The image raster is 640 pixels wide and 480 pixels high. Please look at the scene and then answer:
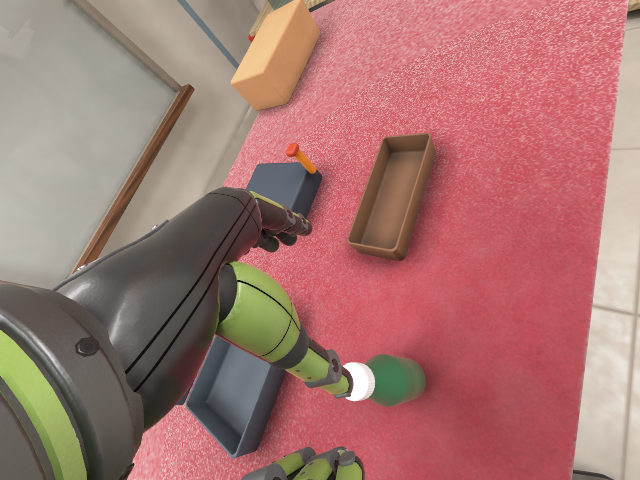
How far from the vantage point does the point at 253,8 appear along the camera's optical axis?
7.766ft

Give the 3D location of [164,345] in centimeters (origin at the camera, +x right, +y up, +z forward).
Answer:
(-3.9, -2.7, 6.7)

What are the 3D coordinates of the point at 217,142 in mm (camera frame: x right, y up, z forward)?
(-887, 844, 2291)

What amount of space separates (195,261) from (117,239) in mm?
2214

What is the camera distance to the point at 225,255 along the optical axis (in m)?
0.098

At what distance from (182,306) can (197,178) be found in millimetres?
2402

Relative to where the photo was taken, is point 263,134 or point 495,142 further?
point 263,134

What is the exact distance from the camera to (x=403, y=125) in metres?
0.548

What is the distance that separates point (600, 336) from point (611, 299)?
123 millimetres

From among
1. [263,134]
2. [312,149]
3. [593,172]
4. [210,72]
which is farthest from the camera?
[210,72]

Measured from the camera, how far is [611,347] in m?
0.791

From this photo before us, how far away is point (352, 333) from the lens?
432 mm

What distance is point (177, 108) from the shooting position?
182.1 centimetres

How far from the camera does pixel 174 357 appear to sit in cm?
6.8

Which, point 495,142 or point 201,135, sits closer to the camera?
point 495,142

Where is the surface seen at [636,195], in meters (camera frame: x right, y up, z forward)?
(1.069, 0.150, 0.894)

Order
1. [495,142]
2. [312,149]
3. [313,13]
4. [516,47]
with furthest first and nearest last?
[313,13] > [312,149] > [516,47] > [495,142]

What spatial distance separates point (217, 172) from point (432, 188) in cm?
219.1

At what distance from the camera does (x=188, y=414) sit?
54.6 cm

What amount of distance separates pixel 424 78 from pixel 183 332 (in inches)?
26.50

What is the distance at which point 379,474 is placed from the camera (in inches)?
13.44

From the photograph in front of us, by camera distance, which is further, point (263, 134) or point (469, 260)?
point (263, 134)

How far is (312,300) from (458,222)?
283mm
